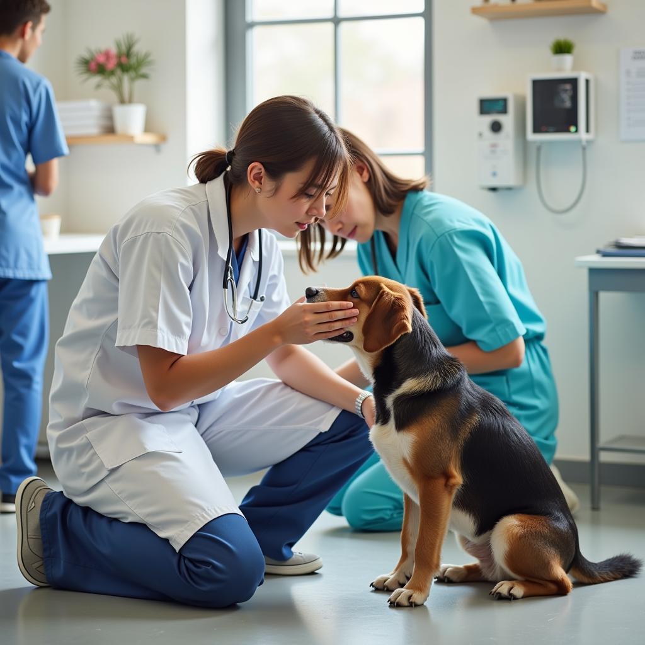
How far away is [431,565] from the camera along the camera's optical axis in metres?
2.03

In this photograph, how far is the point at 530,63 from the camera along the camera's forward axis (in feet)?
11.8

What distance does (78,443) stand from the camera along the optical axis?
84.0 inches

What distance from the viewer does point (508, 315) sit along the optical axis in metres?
2.58

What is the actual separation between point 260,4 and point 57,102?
37.7 inches

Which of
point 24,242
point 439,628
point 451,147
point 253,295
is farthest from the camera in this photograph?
point 451,147

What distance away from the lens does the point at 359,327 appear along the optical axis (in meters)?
2.04

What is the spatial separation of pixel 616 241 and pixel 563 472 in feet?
3.05

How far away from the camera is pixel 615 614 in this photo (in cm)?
205

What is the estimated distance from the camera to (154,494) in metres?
2.04

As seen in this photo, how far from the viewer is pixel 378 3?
4012 mm

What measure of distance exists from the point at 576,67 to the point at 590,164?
13.8 inches

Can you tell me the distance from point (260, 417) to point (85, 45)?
8.02ft

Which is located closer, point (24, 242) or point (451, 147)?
point (24, 242)

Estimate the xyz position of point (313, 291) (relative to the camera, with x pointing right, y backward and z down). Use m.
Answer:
(-0.02, -2.03, -0.06)

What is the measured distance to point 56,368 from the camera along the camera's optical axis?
2227 millimetres

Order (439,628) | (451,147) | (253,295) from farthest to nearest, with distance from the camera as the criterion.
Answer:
(451,147)
(253,295)
(439,628)

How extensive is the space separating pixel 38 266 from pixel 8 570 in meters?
1.08

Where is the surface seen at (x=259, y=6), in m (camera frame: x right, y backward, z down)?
(-0.27, -4.21, -1.35)

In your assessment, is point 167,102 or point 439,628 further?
point 167,102

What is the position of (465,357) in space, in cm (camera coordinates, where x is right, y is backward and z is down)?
(38, -262, 9)

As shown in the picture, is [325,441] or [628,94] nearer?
[325,441]

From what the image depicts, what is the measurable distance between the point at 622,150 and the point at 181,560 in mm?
2280
